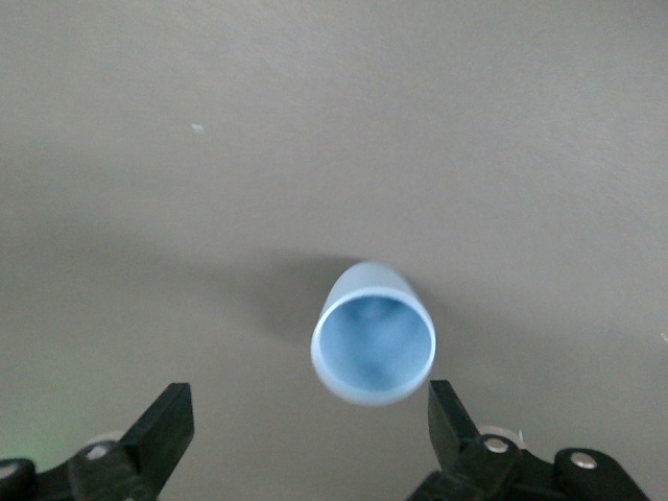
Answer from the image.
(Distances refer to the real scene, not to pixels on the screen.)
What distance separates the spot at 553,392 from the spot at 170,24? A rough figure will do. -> 464 millimeters
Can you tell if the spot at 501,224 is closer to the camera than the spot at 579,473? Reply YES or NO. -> NO
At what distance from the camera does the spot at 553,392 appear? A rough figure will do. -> 384 millimeters
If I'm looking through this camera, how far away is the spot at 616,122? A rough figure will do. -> 319 millimeters
